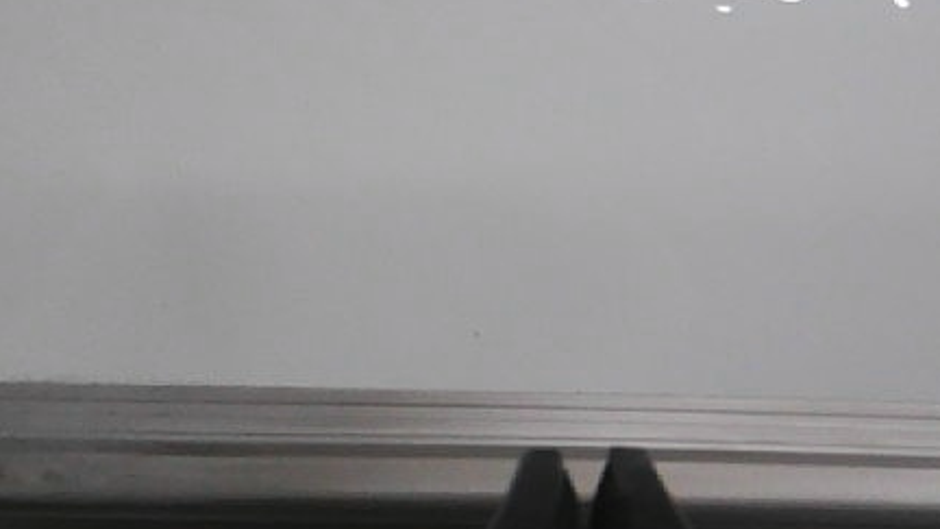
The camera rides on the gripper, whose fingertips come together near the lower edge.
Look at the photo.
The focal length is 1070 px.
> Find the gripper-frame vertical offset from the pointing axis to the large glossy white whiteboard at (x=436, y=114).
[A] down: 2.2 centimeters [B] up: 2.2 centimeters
B
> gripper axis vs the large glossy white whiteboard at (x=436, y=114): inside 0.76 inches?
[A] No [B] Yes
A
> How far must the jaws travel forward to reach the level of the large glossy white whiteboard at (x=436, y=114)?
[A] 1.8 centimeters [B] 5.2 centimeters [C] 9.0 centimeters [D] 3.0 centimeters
C
